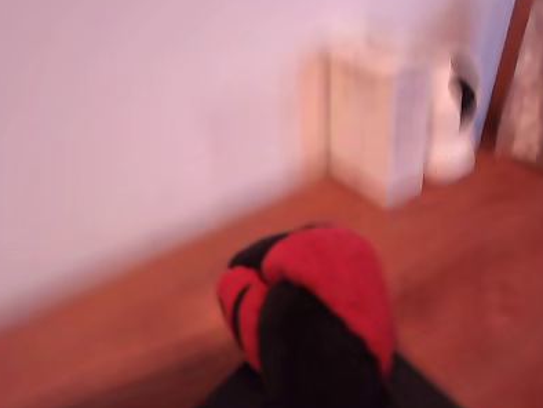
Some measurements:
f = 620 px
### quick q: the spot at pixel (349, 66) farther from cam than the spot at pixel (116, 57)?
1: No
2: Yes
2: Yes

### The spot at pixel (363, 232) or the spot at pixel (507, 396), farther from camera?
1: the spot at pixel (363, 232)
2: the spot at pixel (507, 396)
1: the spot at pixel (363, 232)

### What is the Euclidean distance between the spot at pixel (507, 396) and the spot at pixel (349, 66)?
1: 32.9cm
2: 16.3cm
3: 8.1cm
1: 32.9cm

